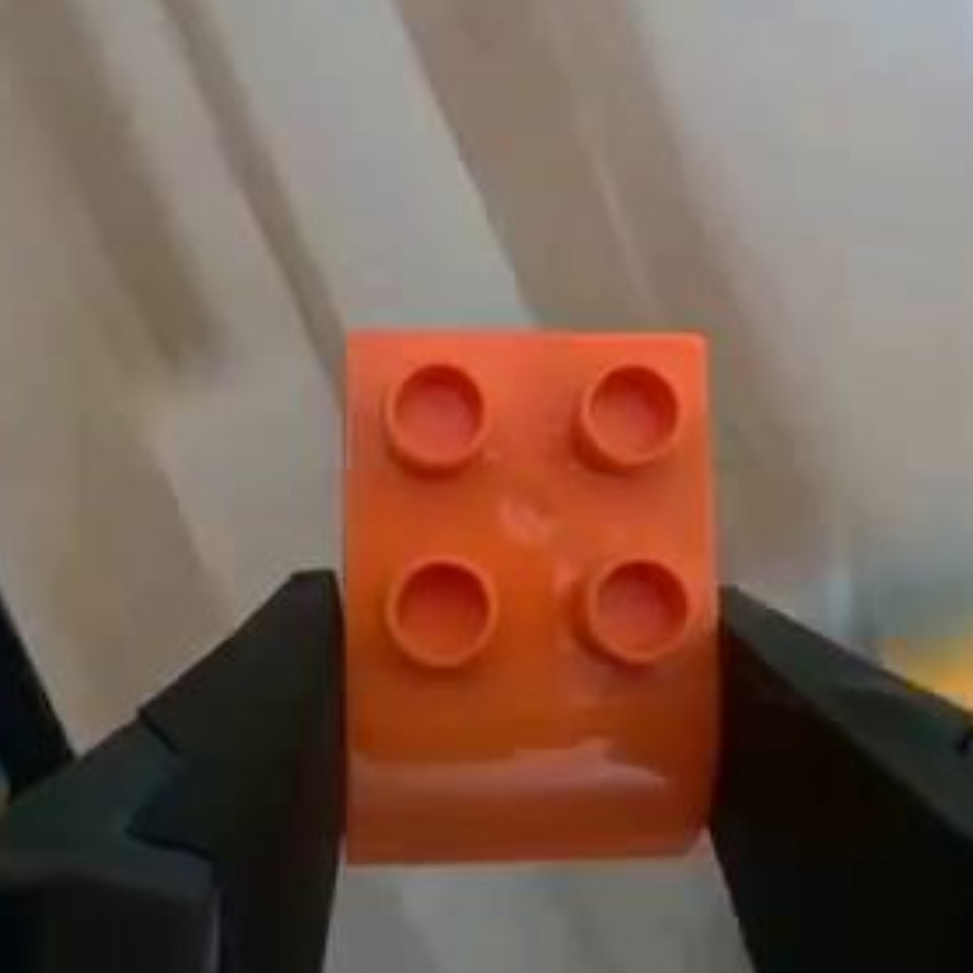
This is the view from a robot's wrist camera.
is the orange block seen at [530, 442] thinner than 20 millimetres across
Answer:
no
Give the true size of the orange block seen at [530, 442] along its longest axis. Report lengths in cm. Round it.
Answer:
It's 4 centimetres long.
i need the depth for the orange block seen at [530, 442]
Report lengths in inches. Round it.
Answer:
Somewhere near 4 inches.
